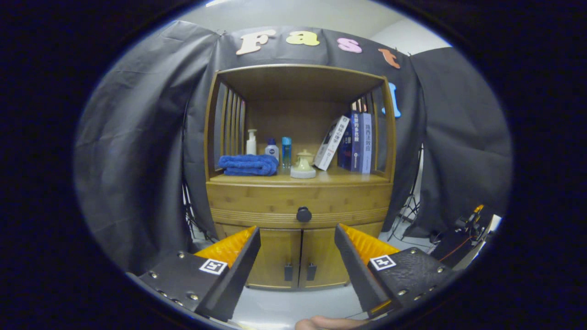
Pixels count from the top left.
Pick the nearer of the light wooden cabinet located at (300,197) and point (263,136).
The light wooden cabinet located at (300,197)

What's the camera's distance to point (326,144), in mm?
596 millimetres

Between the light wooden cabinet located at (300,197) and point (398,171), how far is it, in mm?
844 millimetres

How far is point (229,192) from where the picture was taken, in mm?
373 millimetres

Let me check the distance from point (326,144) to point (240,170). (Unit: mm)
359 millimetres

